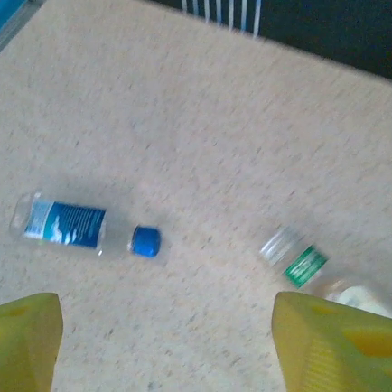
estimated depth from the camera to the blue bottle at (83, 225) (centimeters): 35.5
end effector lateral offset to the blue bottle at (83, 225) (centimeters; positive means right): -8.0
